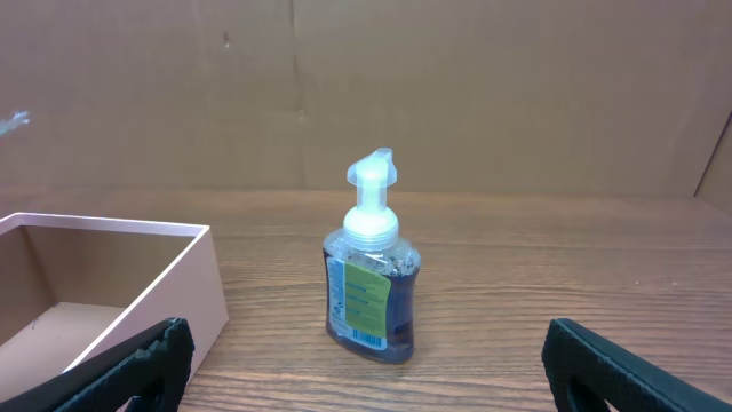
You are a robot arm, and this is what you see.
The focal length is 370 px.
The range from the camera to the pump bottle at x=372, y=269 is 10.8 inches.
The distance of the wooden bench at x=516, y=299 from the brown board at x=516, y=93 is about 12.8 inches.
Between the pump bottle at x=372, y=269 and the container at x=172, y=285, the distance is 5.6 inches.
As the crow flies, the surface at x=56, y=317 to the surface at x=132, y=177 is 13.4 inches.
From the lens, the brown board at x=516, y=93 is about 22.0 inches away.
